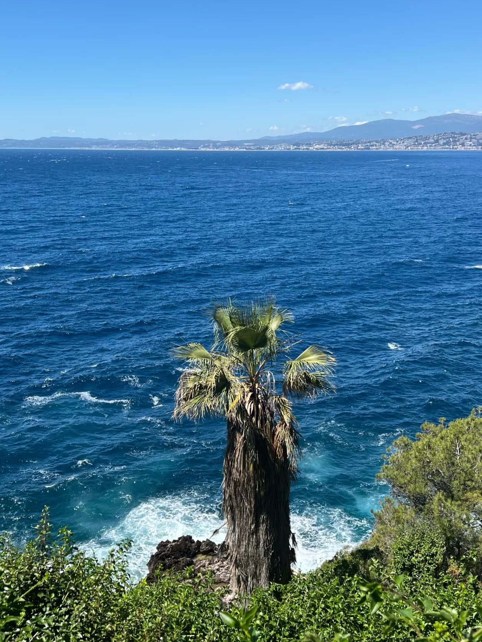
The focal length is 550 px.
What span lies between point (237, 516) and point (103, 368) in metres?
29.7

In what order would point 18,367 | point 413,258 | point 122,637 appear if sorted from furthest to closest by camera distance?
point 413,258 > point 18,367 > point 122,637

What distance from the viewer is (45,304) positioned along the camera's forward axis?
57.8m

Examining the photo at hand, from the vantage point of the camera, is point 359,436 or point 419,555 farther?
point 359,436

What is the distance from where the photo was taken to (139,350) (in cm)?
4697

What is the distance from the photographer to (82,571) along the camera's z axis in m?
10.6

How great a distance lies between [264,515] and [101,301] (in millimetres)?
47299

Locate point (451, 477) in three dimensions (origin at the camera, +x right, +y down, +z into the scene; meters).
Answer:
(7.67, 5.69, 20.18)

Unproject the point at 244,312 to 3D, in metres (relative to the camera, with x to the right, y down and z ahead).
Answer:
(0.09, -0.22, 14.95)

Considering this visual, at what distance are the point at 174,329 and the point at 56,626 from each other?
43080 mm

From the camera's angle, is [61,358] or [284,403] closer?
[284,403]

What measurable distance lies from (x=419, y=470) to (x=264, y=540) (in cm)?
767

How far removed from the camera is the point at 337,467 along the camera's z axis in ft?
108

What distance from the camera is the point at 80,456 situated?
3299 cm

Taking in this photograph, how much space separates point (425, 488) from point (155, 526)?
13975 millimetres

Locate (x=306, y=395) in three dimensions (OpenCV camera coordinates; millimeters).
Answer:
(1808, 2052, 15272)

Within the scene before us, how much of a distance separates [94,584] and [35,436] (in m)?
26.5

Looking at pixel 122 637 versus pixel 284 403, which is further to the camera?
pixel 284 403

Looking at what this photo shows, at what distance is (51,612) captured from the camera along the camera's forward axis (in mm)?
9258

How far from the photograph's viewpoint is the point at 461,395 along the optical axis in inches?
1572

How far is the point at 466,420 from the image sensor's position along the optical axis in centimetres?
2189

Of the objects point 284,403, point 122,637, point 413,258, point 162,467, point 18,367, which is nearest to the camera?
point 122,637

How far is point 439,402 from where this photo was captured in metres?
39.2
